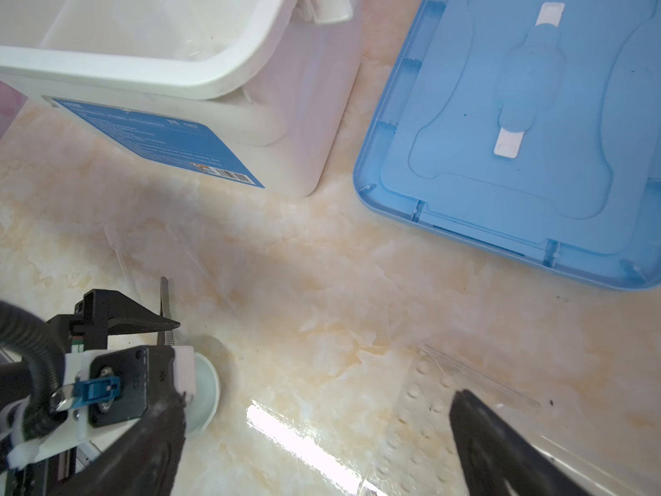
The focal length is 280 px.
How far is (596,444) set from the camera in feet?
0.64

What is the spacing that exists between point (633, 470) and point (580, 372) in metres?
0.06

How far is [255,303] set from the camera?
0.27 meters

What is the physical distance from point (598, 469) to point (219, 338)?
303 millimetres

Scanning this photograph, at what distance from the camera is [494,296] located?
0.23 metres

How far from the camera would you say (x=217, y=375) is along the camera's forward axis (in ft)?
0.85

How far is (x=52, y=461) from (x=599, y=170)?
0.42 metres

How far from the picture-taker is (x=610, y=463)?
0.19 metres

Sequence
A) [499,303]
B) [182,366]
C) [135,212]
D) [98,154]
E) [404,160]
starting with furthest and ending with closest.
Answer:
[98,154], [135,212], [404,160], [499,303], [182,366]

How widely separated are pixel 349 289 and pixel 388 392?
85 mm

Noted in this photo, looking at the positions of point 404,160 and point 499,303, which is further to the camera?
point 404,160

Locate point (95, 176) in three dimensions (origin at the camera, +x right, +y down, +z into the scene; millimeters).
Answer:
(-327, -93, 369)

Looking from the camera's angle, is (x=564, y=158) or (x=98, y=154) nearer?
(x=564, y=158)

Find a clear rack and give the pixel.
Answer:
(433, 412)

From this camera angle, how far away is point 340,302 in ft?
0.84

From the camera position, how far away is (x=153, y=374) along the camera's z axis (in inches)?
5.76

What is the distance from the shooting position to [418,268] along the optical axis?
0.821 ft

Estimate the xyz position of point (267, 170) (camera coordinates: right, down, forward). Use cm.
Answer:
(-5.4, -6.1, 23.5)
